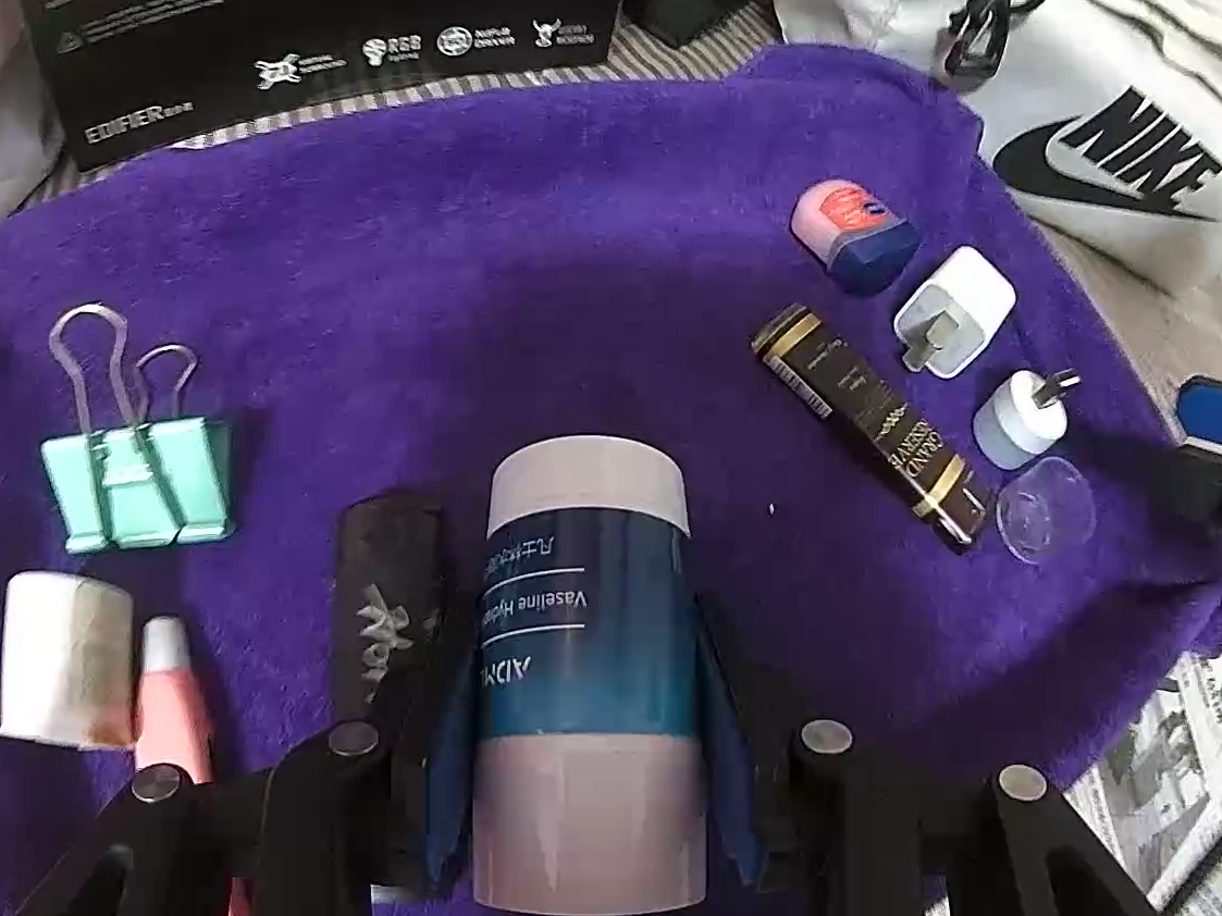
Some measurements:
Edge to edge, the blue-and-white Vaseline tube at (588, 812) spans 3.2 cm.
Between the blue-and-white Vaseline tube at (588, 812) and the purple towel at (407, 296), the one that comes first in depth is the blue-and-white Vaseline tube.
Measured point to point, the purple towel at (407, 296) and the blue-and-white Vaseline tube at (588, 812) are 12.8 cm apart.
